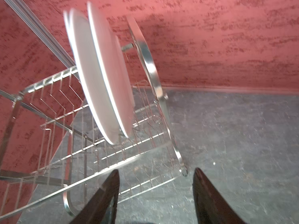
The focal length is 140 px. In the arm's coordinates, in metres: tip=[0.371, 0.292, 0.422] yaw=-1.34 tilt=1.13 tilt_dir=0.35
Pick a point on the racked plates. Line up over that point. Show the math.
Racked plates: pixel (99, 73)
Spot straight below the gripper: (186, 201)
Error right in the picture ≈ -0.054 m
Error up in the picture ≈ 0.093 m
Picture right, in the arm's axes = (cos(yaw), sin(yaw)) = (cos(-1.34), sin(-1.34)) = (0.229, -0.973)
Picture up, in the arm's axes = (-sin(yaw), cos(yaw)) = (0.973, 0.229)
Move = error right · picture right + error up · picture up = -0.054 · (0.229, -0.973) + 0.093 · (0.973, 0.229) = (0.078, 0.074) m
Goal = tip + move = (0.371, 0.292) + (0.078, 0.074) = (0.449, 0.366) m
Distance to move = √(0.078² + 0.074²) = 0.108 m
Lined up to begin with (within 0.02 m)? 0.108 ≥ 0.02, so no
